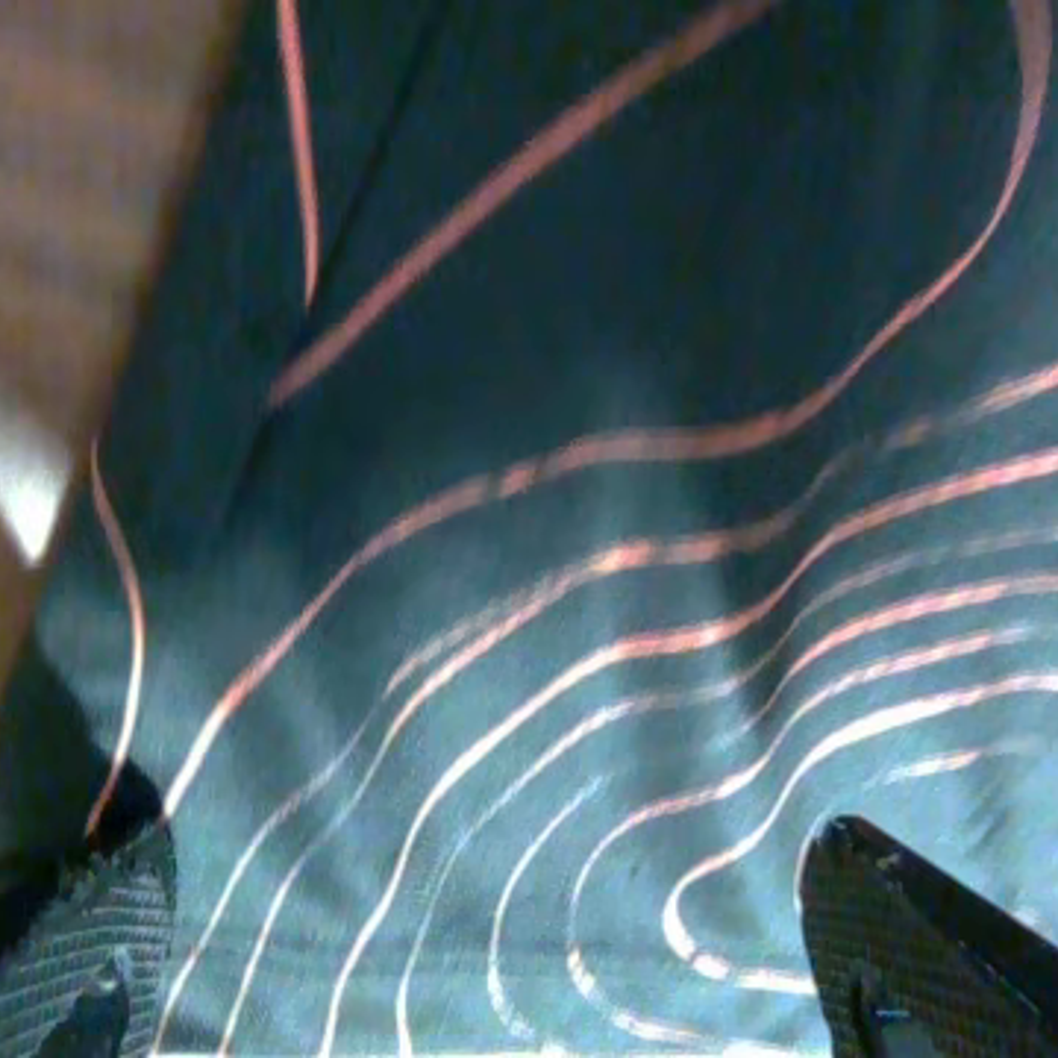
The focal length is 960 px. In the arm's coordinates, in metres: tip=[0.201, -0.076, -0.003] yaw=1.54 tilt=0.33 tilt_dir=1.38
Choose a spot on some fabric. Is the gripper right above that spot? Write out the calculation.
Fabric: at (765, 454)
Spot straight below the gripper: (451, 785)
Error right in the picture ≈ 0.033 m
Error up in the picture ≈ 0.036 m
Picture right, in the arm's axes = (cos(yaw), sin(yaw)) = (cos(1.54), sin(1.54)) = (0.031, 1.000)
Picture up, in the arm's axes = (-sin(yaw), cos(yaw)) = (-1.000, 0.031)
Move = error right * picture right + error up * picture up = 0.033 * (0.031, 1.000) + 0.036 * (-1.000, 0.031) = (-0.035, 0.034) m
New position = tip + move = (0.201, -0.076) + (-0.035, 0.034) = (0.166, -0.042) m
Distance to move = sqrt((-0.035)^2 + 0.034^2) = 0.049 m
Lined up (within 0.02 m)? 0.049 >= 0.02, so no
